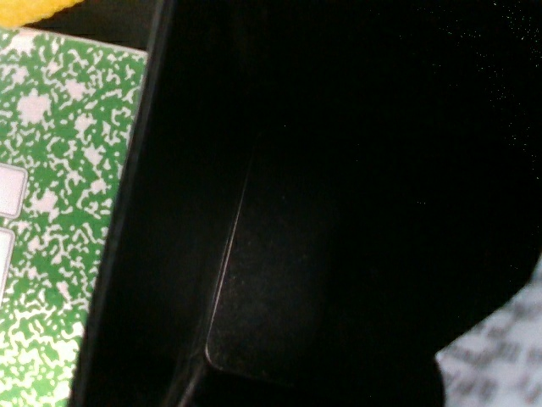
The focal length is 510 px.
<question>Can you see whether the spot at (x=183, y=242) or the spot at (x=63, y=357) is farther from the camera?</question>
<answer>the spot at (x=63, y=357)</answer>
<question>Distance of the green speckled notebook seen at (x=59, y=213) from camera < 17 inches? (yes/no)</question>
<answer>yes</answer>
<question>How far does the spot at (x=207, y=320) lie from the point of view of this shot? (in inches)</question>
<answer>about 7.3 inches</answer>
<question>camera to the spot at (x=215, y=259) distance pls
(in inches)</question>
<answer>about 6.9 inches</answer>
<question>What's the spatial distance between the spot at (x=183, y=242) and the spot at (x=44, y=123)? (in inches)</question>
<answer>about 4.1 inches</answer>
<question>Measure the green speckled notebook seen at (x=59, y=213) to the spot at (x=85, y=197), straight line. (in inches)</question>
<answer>about 0.4 inches</answer>
